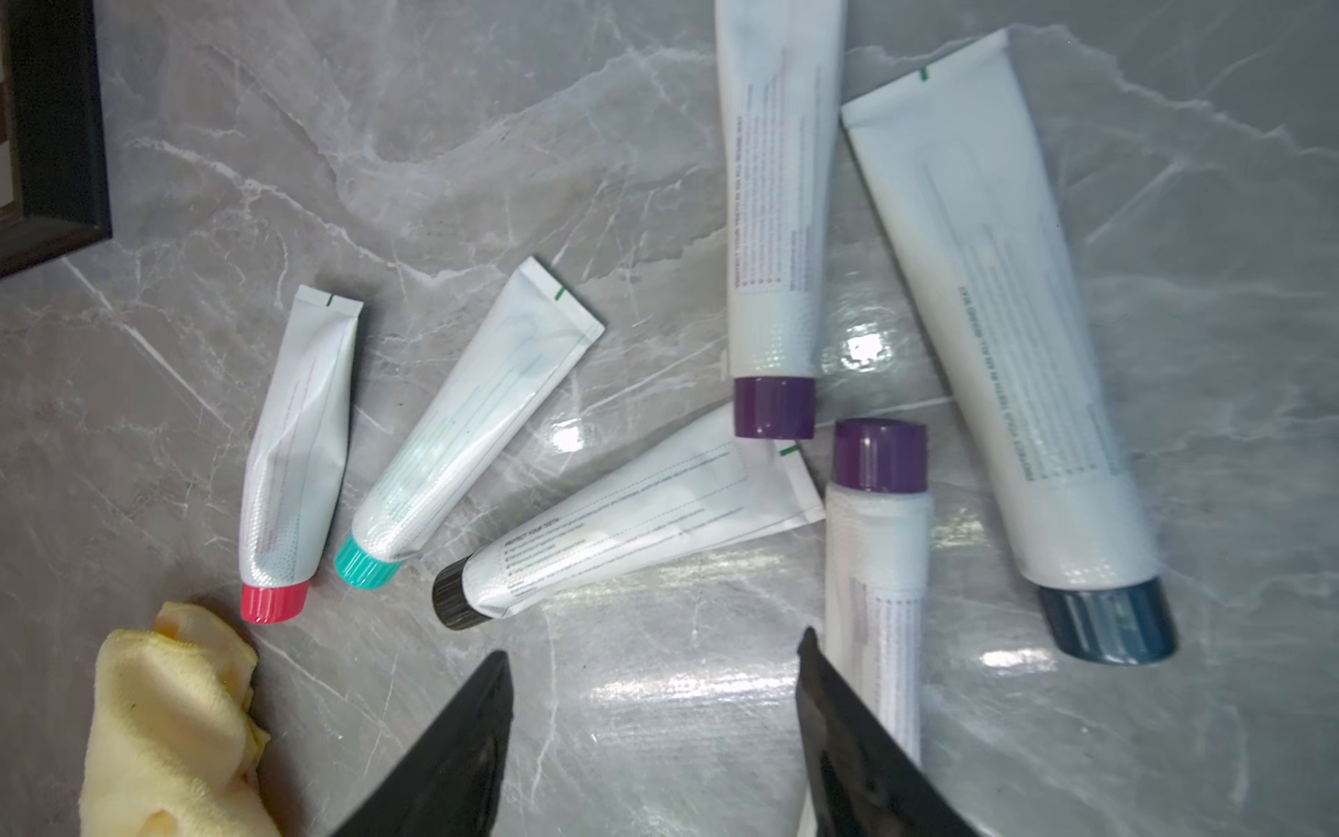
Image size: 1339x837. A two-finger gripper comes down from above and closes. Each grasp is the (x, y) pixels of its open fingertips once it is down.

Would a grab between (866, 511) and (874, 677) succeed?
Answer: No

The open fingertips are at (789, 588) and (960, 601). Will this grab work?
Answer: Yes

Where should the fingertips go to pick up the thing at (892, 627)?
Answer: [[794, 548], [955, 568]]

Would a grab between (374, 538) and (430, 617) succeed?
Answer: No

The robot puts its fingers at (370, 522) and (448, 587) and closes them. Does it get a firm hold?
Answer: No

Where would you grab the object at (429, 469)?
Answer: [[433, 388], [505, 486]]

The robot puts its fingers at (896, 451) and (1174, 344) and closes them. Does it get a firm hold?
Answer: No

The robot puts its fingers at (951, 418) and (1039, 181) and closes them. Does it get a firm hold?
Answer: No

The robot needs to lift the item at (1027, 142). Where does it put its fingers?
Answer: [[908, 365], [1102, 294]]

